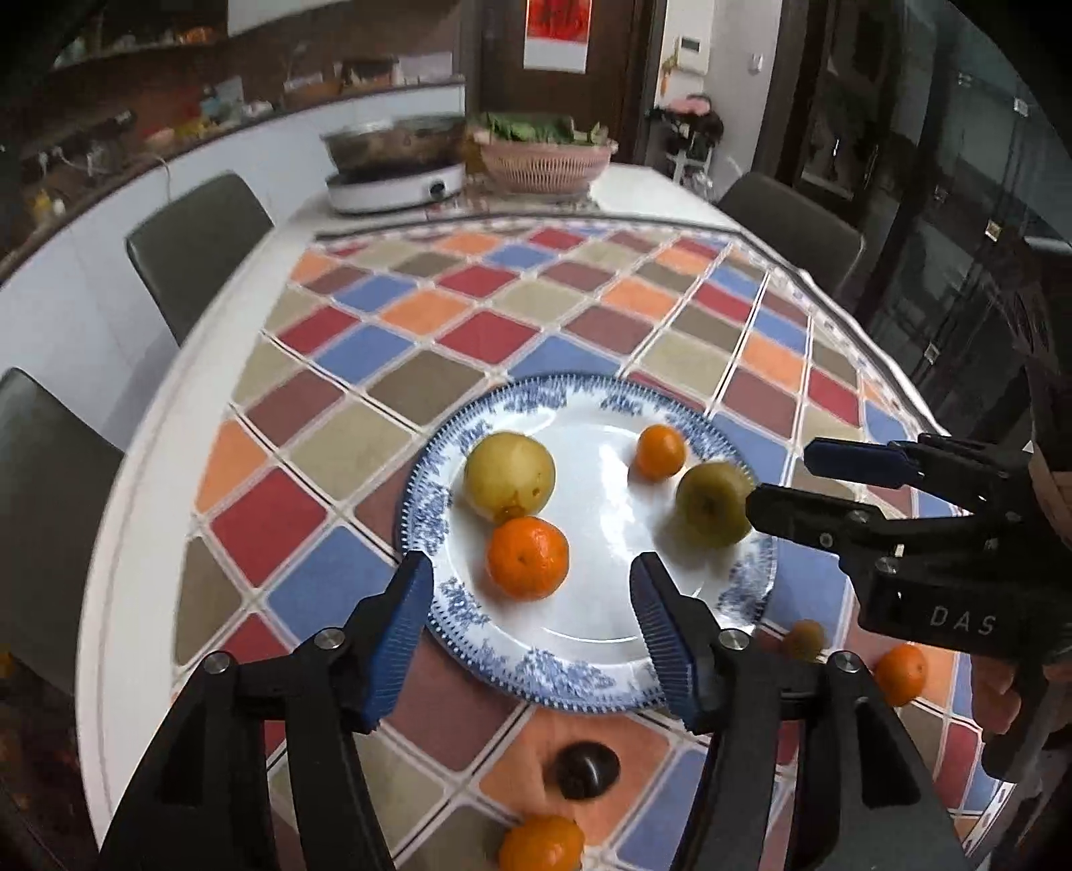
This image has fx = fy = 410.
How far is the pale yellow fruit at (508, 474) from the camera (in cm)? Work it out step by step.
True size ≈ 4.7 cm
Opposite edges: (464, 487), (553, 462)
Size in pixels = √((553 − 464)² + (487 − 462)²) = 92 px
Depth = focal length × true size / size in pixels = 410 × 4.7 / 92 = 20.9 cm
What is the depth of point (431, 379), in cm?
30.0
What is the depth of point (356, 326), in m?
0.343
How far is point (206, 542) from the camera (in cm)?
20.1
